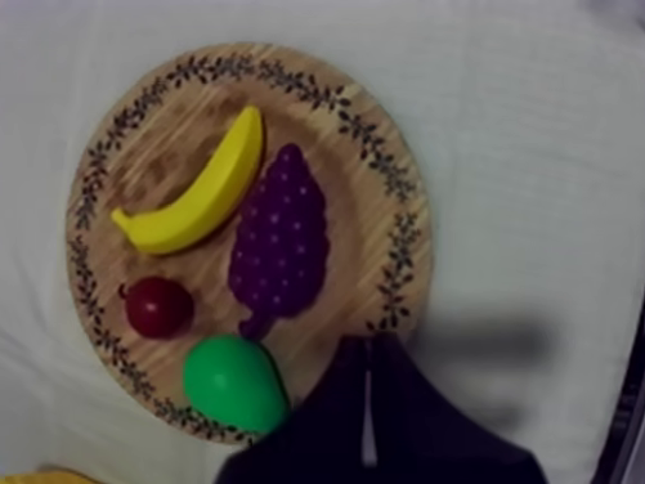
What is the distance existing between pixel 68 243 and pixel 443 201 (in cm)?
33.5

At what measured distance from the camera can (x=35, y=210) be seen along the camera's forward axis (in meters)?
0.448

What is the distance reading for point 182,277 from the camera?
0.405m

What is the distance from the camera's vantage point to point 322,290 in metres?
0.378

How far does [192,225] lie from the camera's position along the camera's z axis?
36.3 centimetres

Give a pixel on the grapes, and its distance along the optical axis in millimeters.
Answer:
(276, 246), 332 millimeters

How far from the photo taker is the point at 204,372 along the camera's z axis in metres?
0.337

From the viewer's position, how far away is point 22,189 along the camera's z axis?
45.3cm

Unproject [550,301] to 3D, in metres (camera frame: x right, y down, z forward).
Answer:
(0.167, 0.044, 0.338)

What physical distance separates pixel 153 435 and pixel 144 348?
8.7 centimetres

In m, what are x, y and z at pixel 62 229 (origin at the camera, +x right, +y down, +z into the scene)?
(-0.254, -0.012, 0.439)

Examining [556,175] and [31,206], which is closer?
[556,175]

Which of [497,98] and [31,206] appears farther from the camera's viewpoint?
[31,206]

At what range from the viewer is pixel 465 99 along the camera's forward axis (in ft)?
1.146

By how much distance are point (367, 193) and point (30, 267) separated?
353 mm

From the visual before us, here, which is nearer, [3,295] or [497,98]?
[497,98]

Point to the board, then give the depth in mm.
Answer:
[367, 206], 361 mm

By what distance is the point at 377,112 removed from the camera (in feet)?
1.160

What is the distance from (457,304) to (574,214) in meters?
0.111
